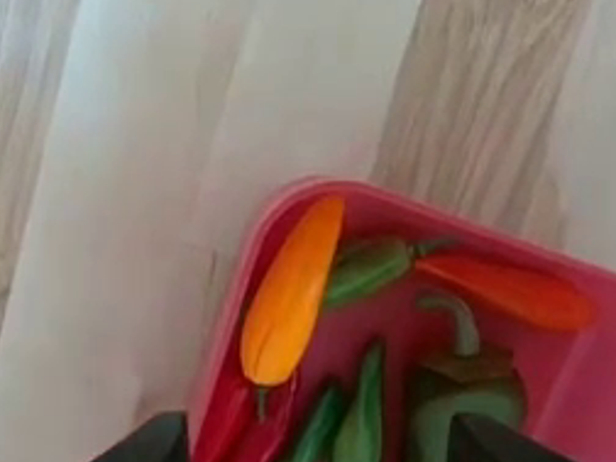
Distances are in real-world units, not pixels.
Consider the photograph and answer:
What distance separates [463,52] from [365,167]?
0.04m

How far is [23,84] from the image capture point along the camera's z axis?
0.21m

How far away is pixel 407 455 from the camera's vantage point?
219 mm

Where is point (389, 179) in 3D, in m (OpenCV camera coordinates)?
(0.023, -0.014, 0.234)

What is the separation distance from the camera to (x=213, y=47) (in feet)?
0.72

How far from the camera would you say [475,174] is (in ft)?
0.78

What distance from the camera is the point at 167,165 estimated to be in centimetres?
22.2

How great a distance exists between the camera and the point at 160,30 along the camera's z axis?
21.6 centimetres

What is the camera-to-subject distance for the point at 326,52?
0.22 metres

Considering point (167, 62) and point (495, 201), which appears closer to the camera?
point (167, 62)

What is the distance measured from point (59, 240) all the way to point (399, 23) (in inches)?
4.40

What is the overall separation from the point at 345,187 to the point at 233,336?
2.07 inches

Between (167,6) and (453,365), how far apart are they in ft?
0.40

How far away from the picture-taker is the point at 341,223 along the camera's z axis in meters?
0.21

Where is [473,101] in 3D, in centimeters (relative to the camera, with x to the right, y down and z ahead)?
(4.6, -3.6, 23.3)

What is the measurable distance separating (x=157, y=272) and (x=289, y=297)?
1.71 inches

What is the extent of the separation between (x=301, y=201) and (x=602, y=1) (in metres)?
0.10

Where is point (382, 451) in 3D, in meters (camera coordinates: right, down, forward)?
(0.023, 0.069, 0.244)

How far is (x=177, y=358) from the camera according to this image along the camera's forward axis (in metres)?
0.23
